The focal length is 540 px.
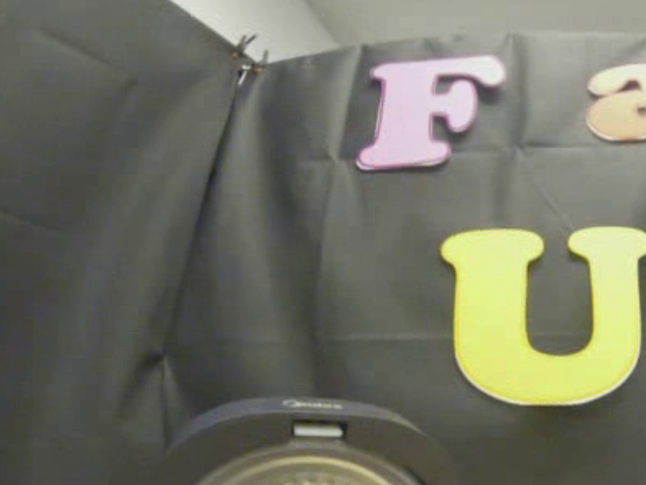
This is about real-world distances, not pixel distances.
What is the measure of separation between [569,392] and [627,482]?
189 millimetres

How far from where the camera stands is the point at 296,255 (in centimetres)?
104.5

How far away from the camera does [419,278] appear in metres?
0.92

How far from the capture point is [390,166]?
3.531ft

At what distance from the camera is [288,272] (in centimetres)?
103.1

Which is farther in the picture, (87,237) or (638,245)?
(87,237)

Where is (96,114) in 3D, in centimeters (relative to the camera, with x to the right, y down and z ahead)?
(-50.3, -34.2, 104.4)

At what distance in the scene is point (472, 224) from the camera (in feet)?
3.06

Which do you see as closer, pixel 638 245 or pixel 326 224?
pixel 638 245

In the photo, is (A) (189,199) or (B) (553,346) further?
(A) (189,199)

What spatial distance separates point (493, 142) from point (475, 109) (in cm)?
11.0

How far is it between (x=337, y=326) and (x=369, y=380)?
13.0cm

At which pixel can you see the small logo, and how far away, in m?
(318, 405), 0.333 m

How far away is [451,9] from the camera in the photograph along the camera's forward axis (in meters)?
2.67

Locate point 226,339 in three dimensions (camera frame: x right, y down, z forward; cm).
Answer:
(-18.9, 19.8, 98.4)

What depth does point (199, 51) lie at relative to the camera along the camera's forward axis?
135.3 centimetres

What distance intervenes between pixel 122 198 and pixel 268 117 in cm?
43.4

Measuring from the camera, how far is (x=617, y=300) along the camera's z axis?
741 millimetres
